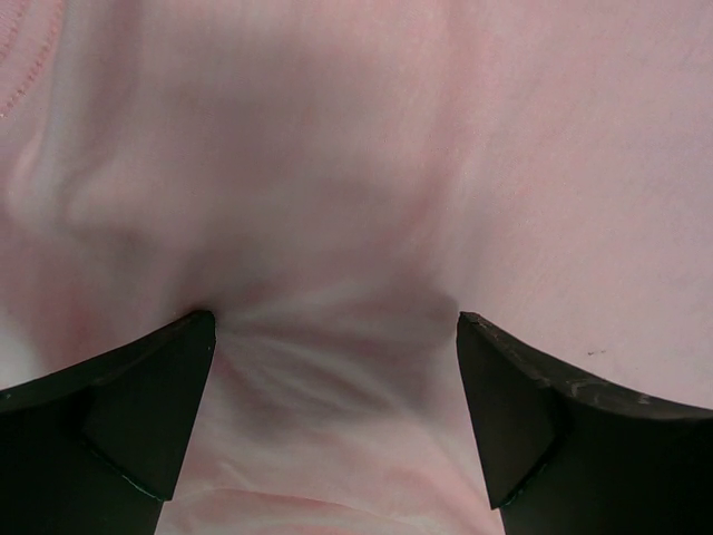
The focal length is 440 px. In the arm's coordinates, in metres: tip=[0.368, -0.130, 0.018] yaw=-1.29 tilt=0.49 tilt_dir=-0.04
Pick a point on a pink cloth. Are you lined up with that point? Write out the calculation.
Pink cloth: pixel (332, 173)
Spot straight below the gripper: (329, 310)
Gap right in the image ~ 0.001 m
Gap up in the image ~ 0.048 m
Image right, in the arm's axes = (cos(yaw), sin(yaw)) = (cos(-1.29), sin(-1.29)) = (0.277, -0.961)
Image up, in the arm's axes = (-sin(yaw), cos(yaw)) = (0.961, 0.277)
Move = gap right * image right + gap up * image up = 0.001 * (0.277, -0.961) + 0.048 * (0.961, 0.277) = (0.046, 0.012) m
Goal = tip + move = (0.368, -0.130) + (0.046, 0.012) = (0.414, -0.118) m
Length of the move = sqrt(0.046**2 + 0.012**2) = 0.048 m
Lined up (within 0.02 m)? 0.048 >= 0.02, so no
